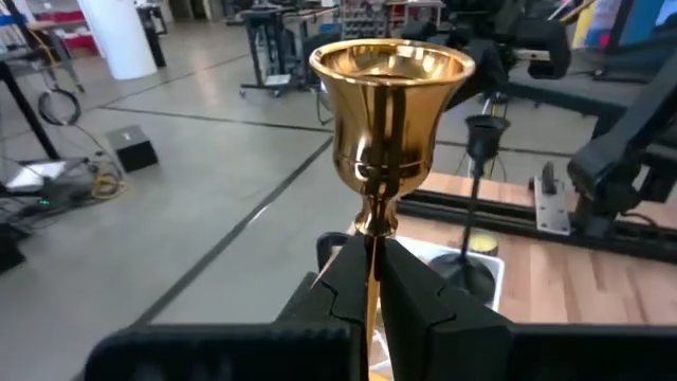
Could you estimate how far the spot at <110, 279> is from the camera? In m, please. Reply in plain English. Estimated at 1.80 m.
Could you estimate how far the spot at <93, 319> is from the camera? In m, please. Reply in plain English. Estimated at 1.60 m.
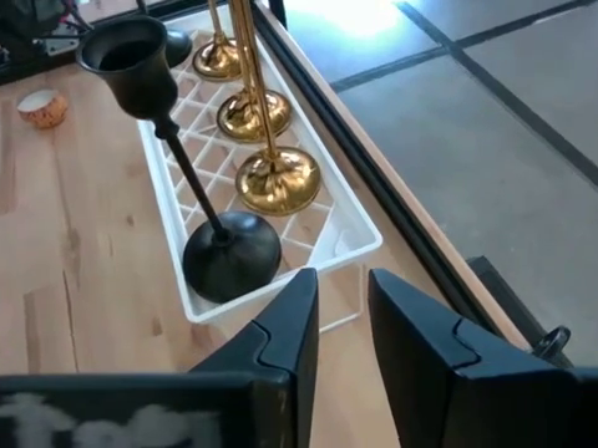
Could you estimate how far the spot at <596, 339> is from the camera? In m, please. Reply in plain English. Estimated at 1.16 m.
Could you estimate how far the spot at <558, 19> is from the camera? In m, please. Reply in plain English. Estimated at 2.01 m.
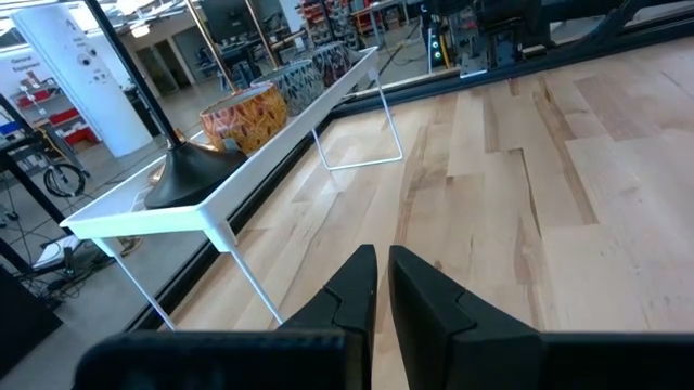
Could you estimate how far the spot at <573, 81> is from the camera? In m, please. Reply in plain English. Estimated at 0.56 m.
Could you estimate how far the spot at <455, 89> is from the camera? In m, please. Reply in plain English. Estimated at 0.70 m.
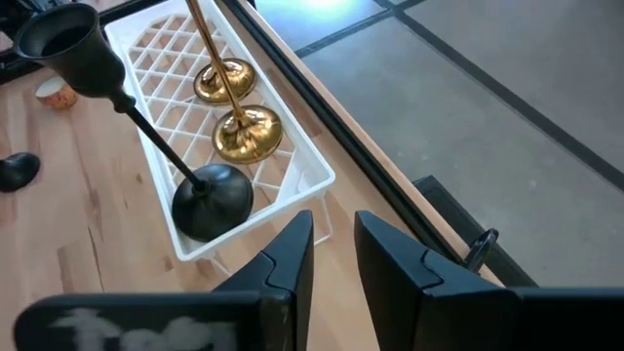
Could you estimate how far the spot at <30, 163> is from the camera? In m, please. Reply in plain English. Estimated at 0.49 m.
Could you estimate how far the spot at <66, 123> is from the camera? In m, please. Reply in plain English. Estimated at 0.54 m.
